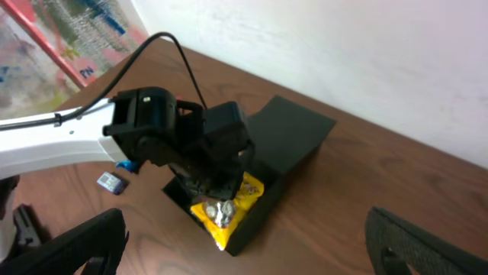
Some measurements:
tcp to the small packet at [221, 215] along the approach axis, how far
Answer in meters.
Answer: 0.297 m forward.
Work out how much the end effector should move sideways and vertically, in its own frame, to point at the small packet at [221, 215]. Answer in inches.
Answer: 1.6 in left, 10.4 in down.
